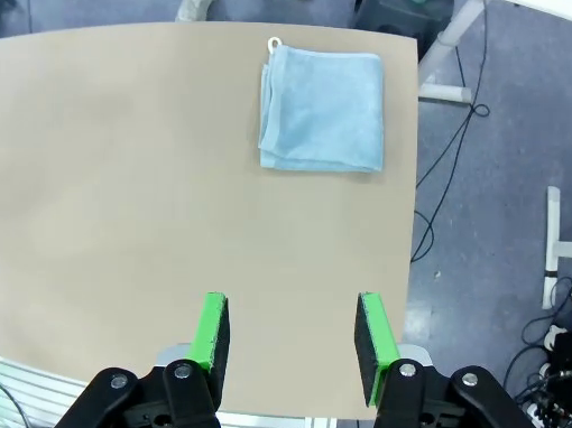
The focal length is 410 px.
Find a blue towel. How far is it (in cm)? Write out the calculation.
Pixel: (322, 122)
Endpoints: (261, 106), (381, 110)
Size in the image = √((381 − 261)² + (110 − 106)²) = 120 px
Actual size ≈ 17.2 cm
Distance = focal length × actual size / size in the image = 410 × 17.2 / 120 = 58.8 cm
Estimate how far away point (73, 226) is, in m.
0.588
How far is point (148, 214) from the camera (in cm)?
58.5
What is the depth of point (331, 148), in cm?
55.5
